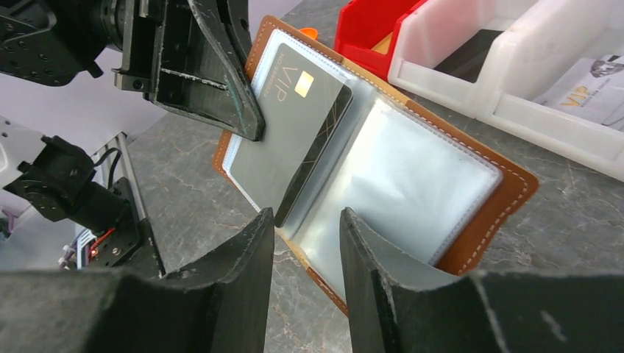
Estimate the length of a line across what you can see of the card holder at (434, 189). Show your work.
Real span ≈ 9.9 cm
Opposite edges: (301, 261), (405, 96)
Span in the image = sqrt((405 - 301)^2 + (261 - 96)^2) = 195 px
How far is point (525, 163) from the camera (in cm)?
27.4
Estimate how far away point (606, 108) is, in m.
0.264
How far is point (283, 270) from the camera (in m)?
0.317
